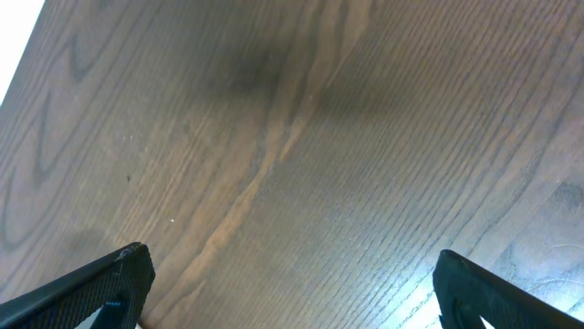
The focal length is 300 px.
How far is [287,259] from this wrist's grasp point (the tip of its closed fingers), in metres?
0.183

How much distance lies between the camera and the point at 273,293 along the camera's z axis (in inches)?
10.84

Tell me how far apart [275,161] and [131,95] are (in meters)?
0.183

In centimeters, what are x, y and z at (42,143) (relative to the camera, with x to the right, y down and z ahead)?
(-31.2, -2.6, 37.0)

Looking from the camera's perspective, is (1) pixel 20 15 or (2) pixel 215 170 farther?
(1) pixel 20 15

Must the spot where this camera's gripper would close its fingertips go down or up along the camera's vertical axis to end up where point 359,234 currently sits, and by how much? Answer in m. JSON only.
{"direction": "down", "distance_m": 0.025}

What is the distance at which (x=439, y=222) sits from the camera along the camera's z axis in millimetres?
231

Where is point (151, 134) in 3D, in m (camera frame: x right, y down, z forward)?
(-0.148, -0.030, 0.316)

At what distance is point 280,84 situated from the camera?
0.269m

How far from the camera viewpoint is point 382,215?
0.244m

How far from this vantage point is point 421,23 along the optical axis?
0.759 ft

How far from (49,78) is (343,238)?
1.309 ft

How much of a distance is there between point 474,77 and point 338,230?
0.528 feet

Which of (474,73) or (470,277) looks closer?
(470,277)

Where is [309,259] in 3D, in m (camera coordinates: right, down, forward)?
(0.018, 0.085, 0.264)

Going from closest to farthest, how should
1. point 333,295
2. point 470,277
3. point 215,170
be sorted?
1. point 470,277
2. point 333,295
3. point 215,170

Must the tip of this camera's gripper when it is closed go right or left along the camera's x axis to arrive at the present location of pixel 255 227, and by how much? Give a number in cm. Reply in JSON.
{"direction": "left", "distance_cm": 3.2}

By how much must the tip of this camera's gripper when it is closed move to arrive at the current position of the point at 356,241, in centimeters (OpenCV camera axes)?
(5.7, 3.2, 15.6)

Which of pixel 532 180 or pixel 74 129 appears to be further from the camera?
pixel 74 129

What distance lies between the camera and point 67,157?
0.356 metres

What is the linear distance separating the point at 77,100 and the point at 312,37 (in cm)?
29.1

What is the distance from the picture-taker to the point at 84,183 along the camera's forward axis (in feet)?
1.143

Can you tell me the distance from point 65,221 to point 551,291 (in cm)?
48.6

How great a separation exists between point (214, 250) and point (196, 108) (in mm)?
143

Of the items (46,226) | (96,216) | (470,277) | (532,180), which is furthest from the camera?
(46,226)

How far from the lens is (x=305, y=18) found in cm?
26.0

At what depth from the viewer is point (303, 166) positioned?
10.38 inches
